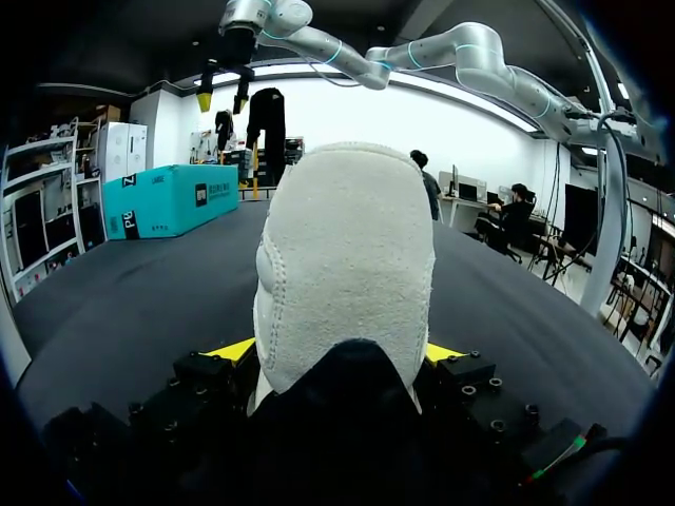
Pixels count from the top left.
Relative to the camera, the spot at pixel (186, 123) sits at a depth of 2.60 m.
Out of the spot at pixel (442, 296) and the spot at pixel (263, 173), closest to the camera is the spot at pixel (442, 296).
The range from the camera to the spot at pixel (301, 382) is 0.06 m.
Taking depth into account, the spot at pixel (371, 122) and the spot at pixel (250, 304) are 3.35 m apart.
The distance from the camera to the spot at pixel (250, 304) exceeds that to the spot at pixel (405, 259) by 0.13 m.
